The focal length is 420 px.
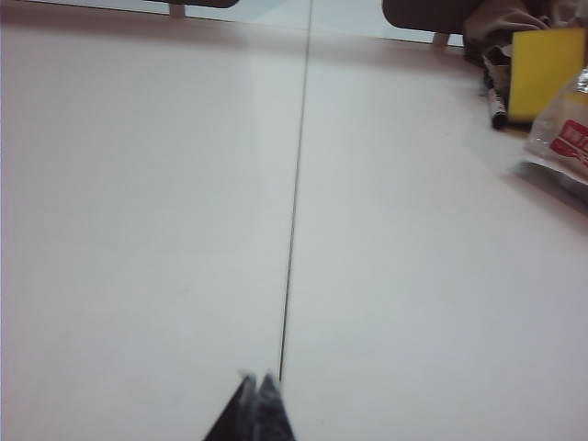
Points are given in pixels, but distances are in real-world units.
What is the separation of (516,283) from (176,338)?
0.229 m

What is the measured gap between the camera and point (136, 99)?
17.11 inches

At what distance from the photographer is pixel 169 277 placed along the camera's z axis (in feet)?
0.882

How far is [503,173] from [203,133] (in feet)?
0.944

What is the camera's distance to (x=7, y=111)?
39.5 centimetres

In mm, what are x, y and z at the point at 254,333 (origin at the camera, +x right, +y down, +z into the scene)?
(-26, 67, 244)

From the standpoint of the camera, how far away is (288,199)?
338 millimetres

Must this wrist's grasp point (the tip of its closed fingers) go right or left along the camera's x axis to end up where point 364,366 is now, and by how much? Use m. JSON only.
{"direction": "right", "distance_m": 0.045}

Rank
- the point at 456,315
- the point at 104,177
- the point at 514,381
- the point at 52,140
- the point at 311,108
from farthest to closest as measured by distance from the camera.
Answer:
the point at 311,108 > the point at 52,140 > the point at 104,177 > the point at 456,315 > the point at 514,381

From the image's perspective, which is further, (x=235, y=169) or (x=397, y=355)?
(x=235, y=169)

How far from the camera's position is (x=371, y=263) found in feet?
0.967

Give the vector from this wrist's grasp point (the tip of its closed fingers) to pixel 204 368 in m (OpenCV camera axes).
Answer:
(-0.042, 0.043, 0.130)

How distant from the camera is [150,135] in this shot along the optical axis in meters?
0.388

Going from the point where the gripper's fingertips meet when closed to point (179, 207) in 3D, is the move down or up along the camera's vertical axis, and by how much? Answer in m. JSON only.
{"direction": "up", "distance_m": 0.046}

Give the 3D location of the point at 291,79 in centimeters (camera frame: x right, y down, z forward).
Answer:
(-0.9, -17.0, 51.0)

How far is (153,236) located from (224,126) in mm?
161

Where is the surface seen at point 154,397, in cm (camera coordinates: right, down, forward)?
(-7.3, 9.0, 21.2)

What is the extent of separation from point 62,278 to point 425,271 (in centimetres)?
23.8

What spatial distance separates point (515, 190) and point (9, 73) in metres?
0.532

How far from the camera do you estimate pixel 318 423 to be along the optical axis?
8.27 inches

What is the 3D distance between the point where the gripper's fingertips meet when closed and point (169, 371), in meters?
0.147

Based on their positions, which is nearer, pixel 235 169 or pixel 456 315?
pixel 456 315

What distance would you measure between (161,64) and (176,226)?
0.940 feet

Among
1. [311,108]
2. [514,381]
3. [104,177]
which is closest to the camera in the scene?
[514,381]

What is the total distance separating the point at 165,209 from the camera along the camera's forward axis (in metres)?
0.315

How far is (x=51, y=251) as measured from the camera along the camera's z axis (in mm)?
275

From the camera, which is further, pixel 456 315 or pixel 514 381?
pixel 456 315
